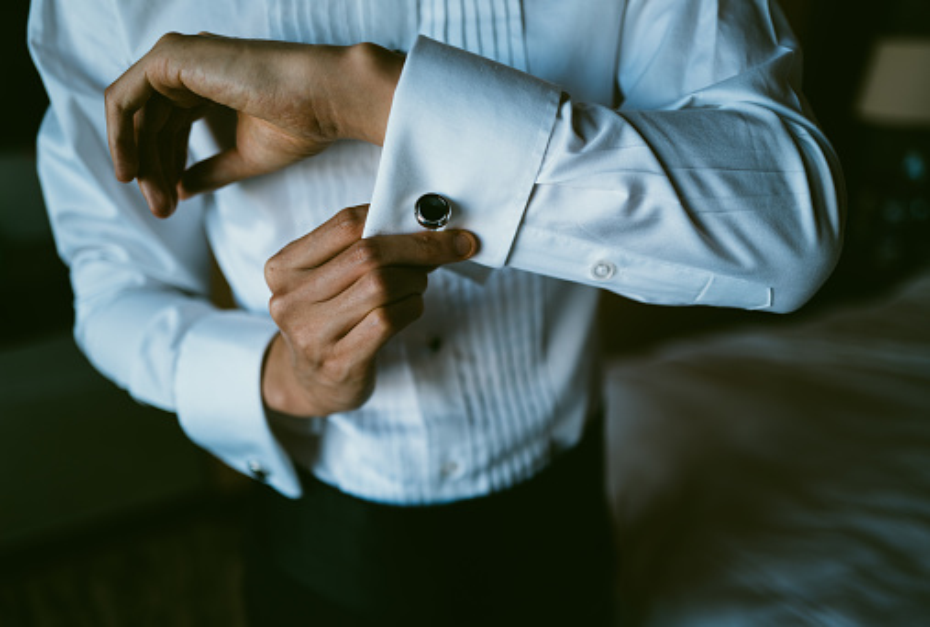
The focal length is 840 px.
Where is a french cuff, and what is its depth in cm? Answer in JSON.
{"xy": [463, 145], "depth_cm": 49.0}
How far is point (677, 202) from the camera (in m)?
0.493
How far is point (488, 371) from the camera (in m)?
0.695
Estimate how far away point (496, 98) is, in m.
0.489
